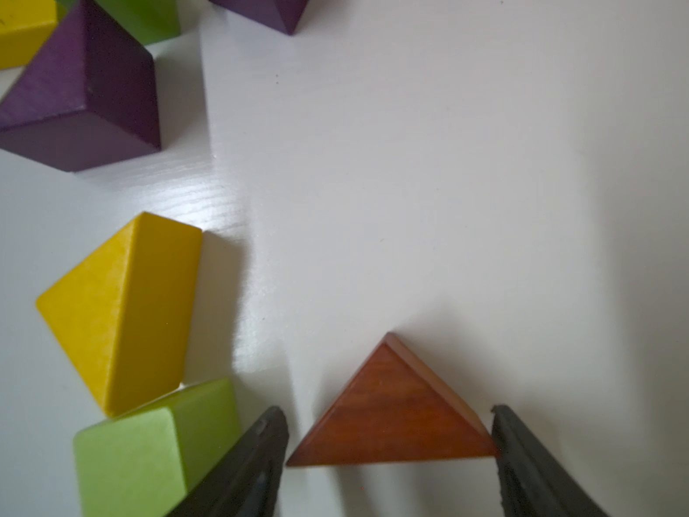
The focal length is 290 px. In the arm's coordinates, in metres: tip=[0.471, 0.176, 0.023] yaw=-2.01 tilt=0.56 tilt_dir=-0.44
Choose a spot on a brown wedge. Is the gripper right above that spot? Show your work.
Brown wedge: at (394, 423)
Spot straight below the gripper: (386, 425)
Gap right in the image ≈ 0.002 m
Gap up in the image ≈ 0.005 m
Image right, in the arm's axes = (cos(yaw), sin(yaw)) = (cos(-2.01), sin(-2.01)) = (-0.425, -0.905)
Image up, in the arm's axes = (-sin(yaw), cos(yaw)) = (0.905, -0.425)
Move = gap right × image right + gap up × image up = 0.002 × (-0.425, -0.905) + 0.005 × (0.905, -0.425) = (0.004, -0.004) m
Goal = tip + move = (0.471, 0.176) + (0.004, -0.004) = (0.475, 0.172) m
Distance to move = √(0.004² + (-0.004)²) = 0.006 m
Lined up (within 0.02 m)? 0.006 < 0.02, so yes
